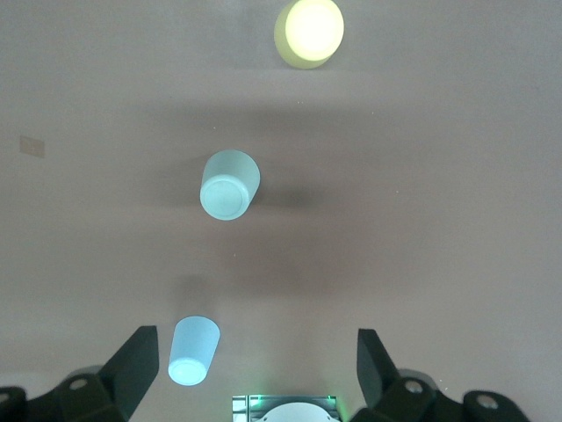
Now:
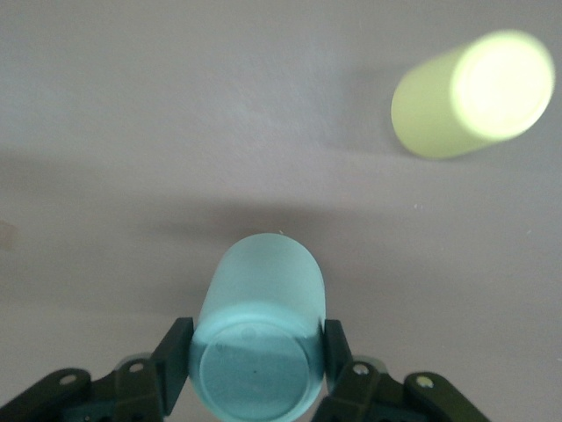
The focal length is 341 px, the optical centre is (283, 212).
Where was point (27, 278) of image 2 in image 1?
[60, 173]
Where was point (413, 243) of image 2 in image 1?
[299, 127]
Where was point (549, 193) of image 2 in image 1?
[384, 85]
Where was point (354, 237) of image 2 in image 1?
[261, 126]
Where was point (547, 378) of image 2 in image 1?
[390, 203]
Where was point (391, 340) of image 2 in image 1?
[293, 189]
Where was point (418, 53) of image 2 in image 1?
out of view
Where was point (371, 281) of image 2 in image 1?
[276, 154]
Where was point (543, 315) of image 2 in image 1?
[386, 165]
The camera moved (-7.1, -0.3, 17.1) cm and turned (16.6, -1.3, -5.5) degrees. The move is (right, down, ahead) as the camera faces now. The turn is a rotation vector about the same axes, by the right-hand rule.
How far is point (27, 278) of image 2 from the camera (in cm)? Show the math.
In image 1: (60, 173)
Lens distortion: small
Without the rotation = (60, 173) rotated by (-16.6, 1.3, 5.5) degrees = (71, 252)
Disparity in x = 71 − 27 = 44 px
Pixels from centre = 71 − 283 = -212 px
Depth = (focal length × move right − pixels from centre × move ahead) ÷ disparity = (341 × (-7.1) − (-212) × 17.1) ÷ 44 = (-2421.1 − (-3625.2)) ÷ 44 = 1204.1 ÷ 44 = 27.4 cm
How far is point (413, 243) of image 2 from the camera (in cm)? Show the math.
In image 1: (299, 127)
Lens distortion: small
Without the rotation = (299, 127) rotated by (-16.6, 1.3, 5.5) degrees = (309, 230)
Disparity in x = 309 − 413 = -104 px
Pixels from centre = 309 − 283 = 26 px
Depth = (focal length × move right − pixels from centre × move ahead) ÷ disparity = (341 × (-7.1) − 26 × 17.1) ÷ (-104) = (-2421.1 − 444.6) ÷ (-104) = -2865.7 ÷ (-104) = 27.6 cm
